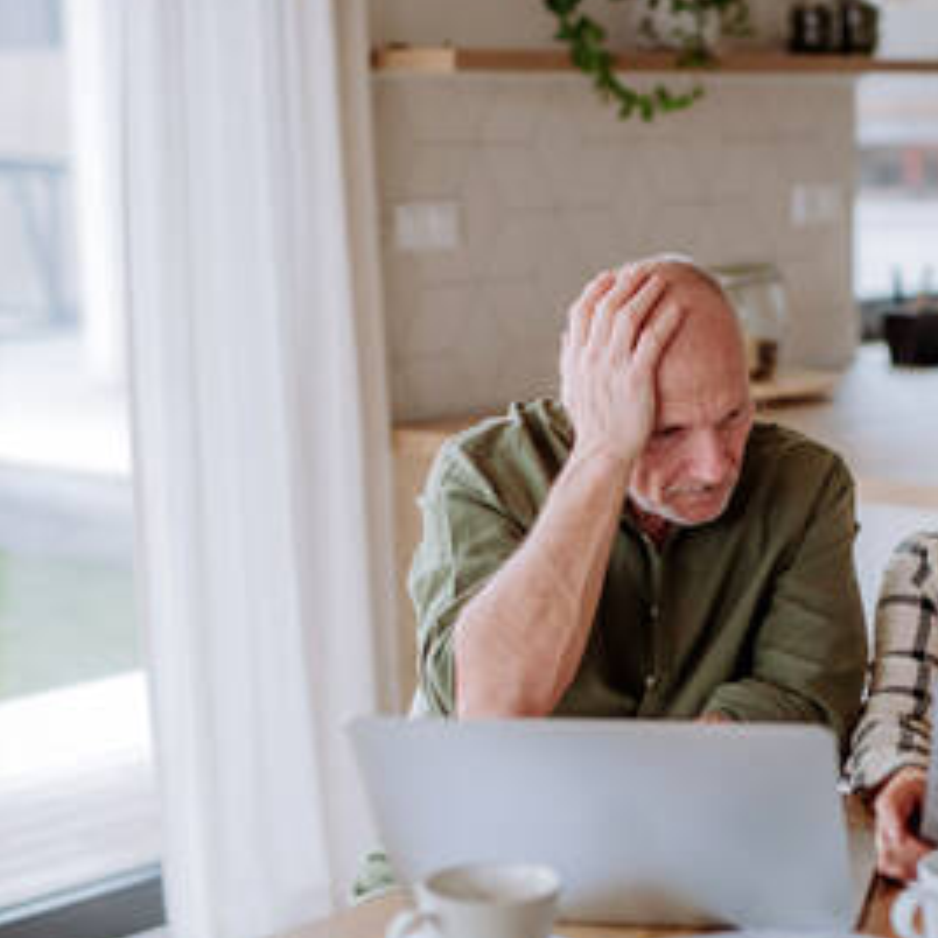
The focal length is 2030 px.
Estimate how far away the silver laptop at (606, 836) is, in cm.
147.2
